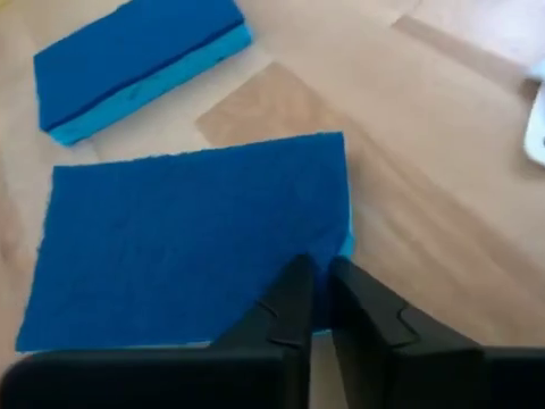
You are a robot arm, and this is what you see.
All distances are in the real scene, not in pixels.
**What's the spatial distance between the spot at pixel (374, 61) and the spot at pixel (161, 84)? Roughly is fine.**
about 89 mm

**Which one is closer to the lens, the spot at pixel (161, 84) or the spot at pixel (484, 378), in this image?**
the spot at pixel (484, 378)

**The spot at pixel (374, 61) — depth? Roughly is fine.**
about 136 mm

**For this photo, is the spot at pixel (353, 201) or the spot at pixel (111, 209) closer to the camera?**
the spot at pixel (353, 201)

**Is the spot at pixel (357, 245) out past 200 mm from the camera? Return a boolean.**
false

